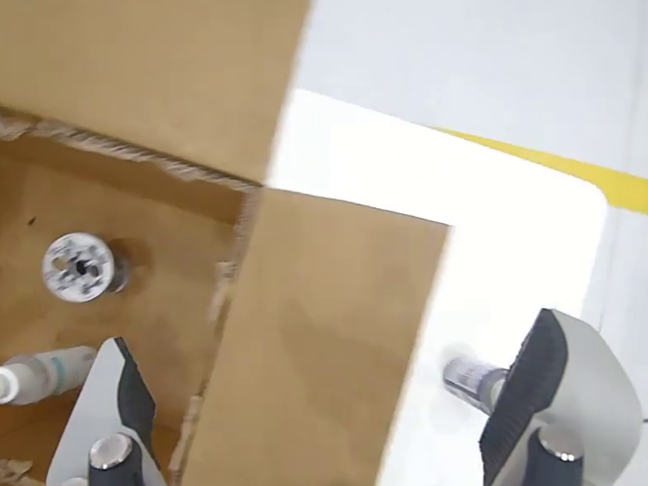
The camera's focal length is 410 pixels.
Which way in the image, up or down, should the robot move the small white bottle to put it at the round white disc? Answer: Up.
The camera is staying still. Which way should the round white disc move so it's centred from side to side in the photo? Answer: Right.
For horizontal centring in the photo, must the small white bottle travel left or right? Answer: Right.
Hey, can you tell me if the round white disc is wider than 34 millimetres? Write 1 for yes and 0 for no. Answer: 1
